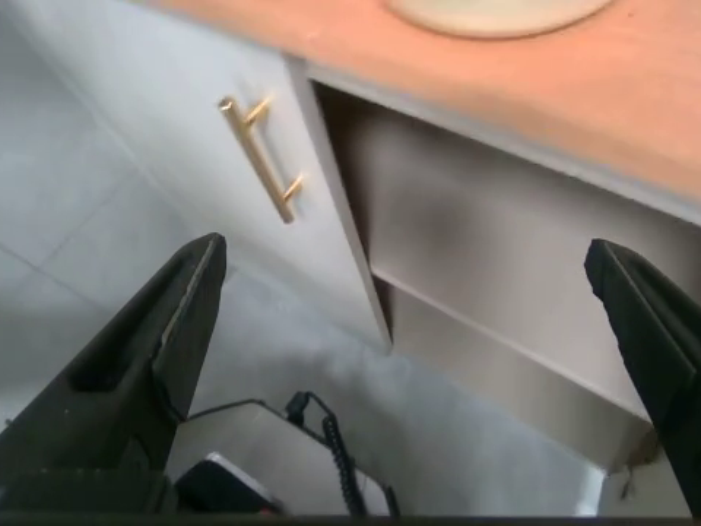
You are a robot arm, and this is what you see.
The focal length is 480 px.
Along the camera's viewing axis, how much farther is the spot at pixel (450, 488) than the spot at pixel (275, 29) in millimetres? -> 593
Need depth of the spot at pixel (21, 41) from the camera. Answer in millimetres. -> 570
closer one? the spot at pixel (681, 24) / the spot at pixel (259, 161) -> spot at pixel (681, 24)
